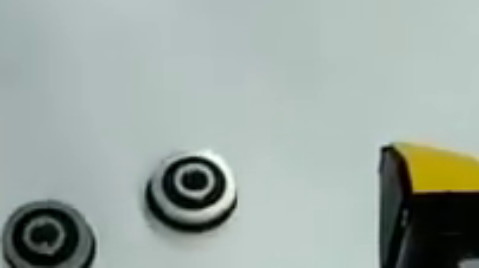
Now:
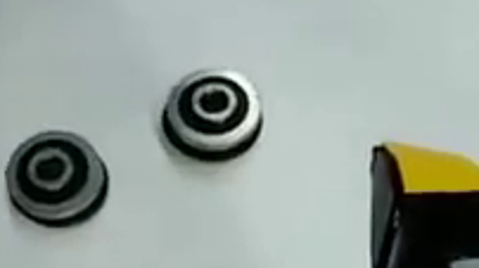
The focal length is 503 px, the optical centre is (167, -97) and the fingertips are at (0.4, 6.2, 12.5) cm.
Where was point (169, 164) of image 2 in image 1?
[151, 235]
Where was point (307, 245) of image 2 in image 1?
out of view
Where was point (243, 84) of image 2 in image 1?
[220, 164]
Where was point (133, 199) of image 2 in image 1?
[119, 265]
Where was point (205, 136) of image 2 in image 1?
[185, 211]
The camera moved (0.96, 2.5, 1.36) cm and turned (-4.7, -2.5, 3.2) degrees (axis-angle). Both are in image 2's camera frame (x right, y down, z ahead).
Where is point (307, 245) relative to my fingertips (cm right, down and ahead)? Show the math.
In image 1: out of view, so can't triangulate
Depth by eye ≈ 16.3 cm
Right of the camera ≈ 5.6 cm
Down from the camera ≈ 13.8 cm
From the fingertips = (right, down, depth) - fingertips = (5.6, 13.8, 16.3) - (0.4, 6.2, 12.5) = (5.2, 7.6, 3.8) cm
Would the fingertips close on that exact spot? no
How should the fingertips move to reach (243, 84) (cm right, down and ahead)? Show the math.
In image 1: (220, 164)
Lens distortion: too large to triangulate
Depth by eye ≈ 21.5 cm
Right of the camera ≈ 3.4 cm
Down from the camera ≈ 8.2 cm
From the fingertips = (right, down, depth) - fingertips = (3.4, 8.2, 21.5) - (0.4, 6.2, 12.5) = (3.0, 2.0, 9.0) cm
Would the fingertips close on that exact spot? no
